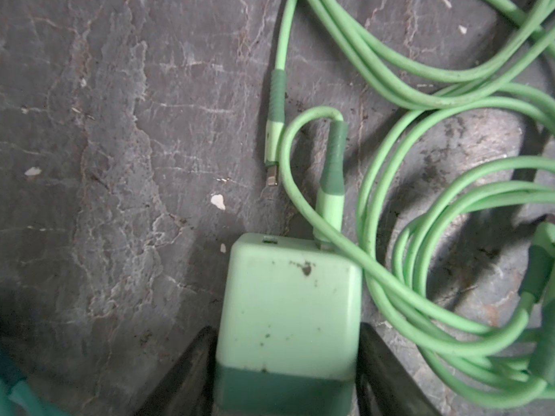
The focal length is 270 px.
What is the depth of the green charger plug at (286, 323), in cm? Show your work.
True size ≈ 4.1 cm
Edges: (221, 317), (359, 331)
Apparent size = √((359 - 221)² + (331 - 317)²) = 139 px
Depth = focal length × true size / apparent size = 270 × 4.1 / 139 = 8.0 cm
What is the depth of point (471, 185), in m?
0.102
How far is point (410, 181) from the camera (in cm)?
10.3
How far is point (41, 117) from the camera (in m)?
0.100
